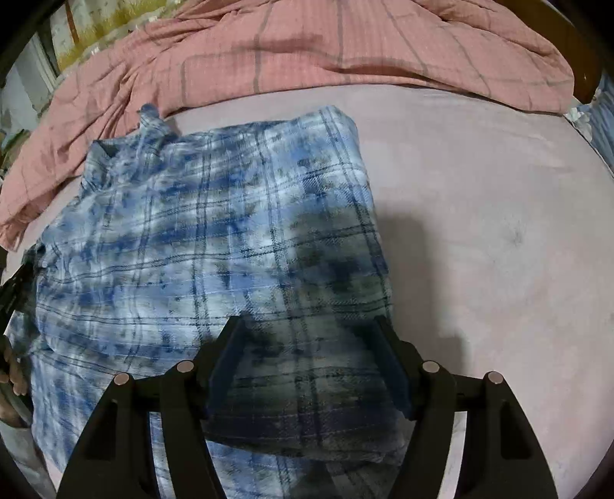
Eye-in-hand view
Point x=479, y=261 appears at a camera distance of 13 cm.
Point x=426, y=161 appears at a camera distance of 17 cm.
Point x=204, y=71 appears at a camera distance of 23 cm.
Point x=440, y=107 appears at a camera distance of 21 cm.
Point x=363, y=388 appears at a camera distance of 10 cm.
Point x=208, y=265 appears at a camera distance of 14 cm.
